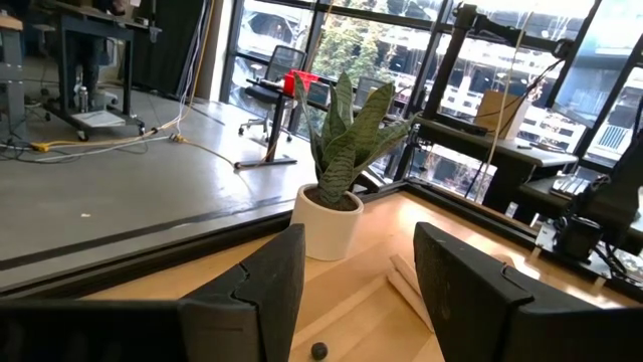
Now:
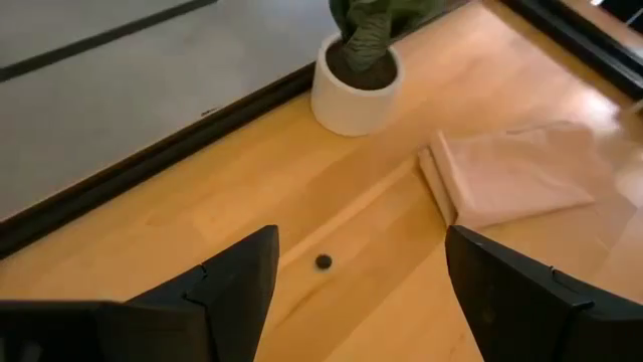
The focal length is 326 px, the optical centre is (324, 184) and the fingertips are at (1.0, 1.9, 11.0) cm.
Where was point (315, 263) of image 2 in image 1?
[311, 353]
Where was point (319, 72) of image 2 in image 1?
[300, 200]
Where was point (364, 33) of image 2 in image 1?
[335, 165]
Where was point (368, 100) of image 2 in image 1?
[340, 217]
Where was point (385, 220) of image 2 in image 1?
[370, 322]
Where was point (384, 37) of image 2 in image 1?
[351, 168]
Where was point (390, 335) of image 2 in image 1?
out of view
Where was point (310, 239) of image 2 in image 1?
[305, 333]
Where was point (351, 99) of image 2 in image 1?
[327, 217]
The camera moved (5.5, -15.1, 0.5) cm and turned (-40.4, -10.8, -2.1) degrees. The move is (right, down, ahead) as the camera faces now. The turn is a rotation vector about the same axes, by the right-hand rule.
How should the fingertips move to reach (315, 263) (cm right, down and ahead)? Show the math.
Match in image 1: (311, 353)
Lens distortion: small
Without the rotation = (311, 353) rotated by (40.4, 10.8, 2.1) degrees = (372, 109)
Shift in y = 109 − 263 = -154 px
Pixels from centre = 109 − 184 = -75 px
Depth = (focal length × move down − pixels from centre × move ahead) / shift = (326 × (-15.1) − (-75) × 0.5) / (-154) = (-4922.6 − (-37.5)) / (-154) = -4885.1 / (-154) = 31.7 cm
Right of the camera = (x − centre x) × depth / focal length = (315 − 324) × 31.7 / 326 = -0.9 cm
Down from the camera = (y − centre y) × depth / focal length = (263 − 184) × 31.7 / 326 = 7.7 cm
From the fingertips = (right, down, depth) − fingertips = (-0.9, 7.7, 31.7) − (1.0, 1.9, 11.0) = (-1.9, 5.8, 20.7) cm
Between the fingers? no
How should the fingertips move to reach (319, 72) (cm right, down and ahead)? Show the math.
Match in image 1: (300, 200)
Lens distortion: small
Without the rotation = (300, 200) rotated by (40.4, 10.8, 2.1) degrees = (371, -68)
Shift in y = -68 − 72 = -140 px
Pixels from centre = -68 − 184 = -252 px
Depth = (focal length × move down − pixels from centre × move ahead) / shift = (326 × (-15.1) − (-252) × 0.5) / (-140) = (-4922.6 − (-126)) / (-140) = -4796.6 / (-140) = 34.3 cm
Right of the camera = (x − centre x) × depth / focal length = (319 − 324) × 34.3 / 326 = -0.5 cm
Down from the camera = (y − centre y) × depth / focal length = (72 − 184) × 34.3 / 326 = -11.8 cm
From the fingertips = (right, down, depth) − fingertips = (-0.5, -11.8, 34.3) − (1.0, 1.9, 11.0) = (-1.5, -13.7, 23.3) cm
Between the fingers? no
